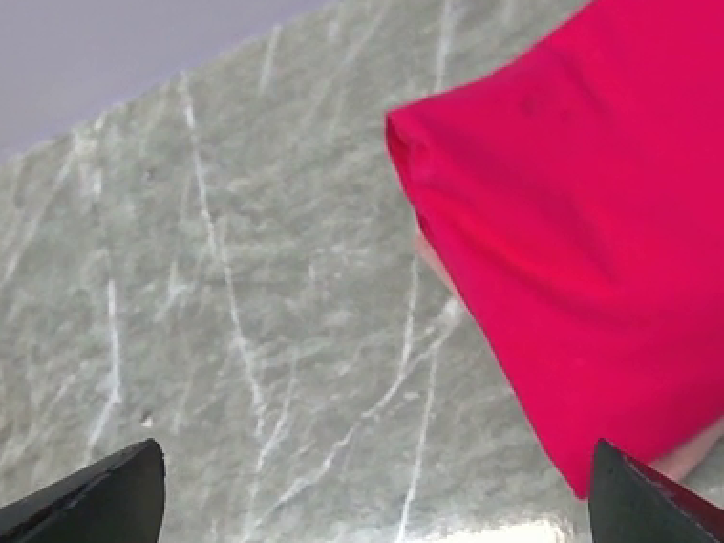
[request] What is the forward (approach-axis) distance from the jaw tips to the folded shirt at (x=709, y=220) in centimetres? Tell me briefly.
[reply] Around 17.7 cm forward.
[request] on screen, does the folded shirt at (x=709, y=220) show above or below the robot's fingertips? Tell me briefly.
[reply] The folded shirt at (x=709, y=220) appears above the robot's fingertips in the image.
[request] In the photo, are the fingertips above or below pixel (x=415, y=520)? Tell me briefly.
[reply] The fingertips appear above pixel (x=415, y=520) in the photo.
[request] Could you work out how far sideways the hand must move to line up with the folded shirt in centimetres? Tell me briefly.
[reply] 13.9 cm right, approximately.
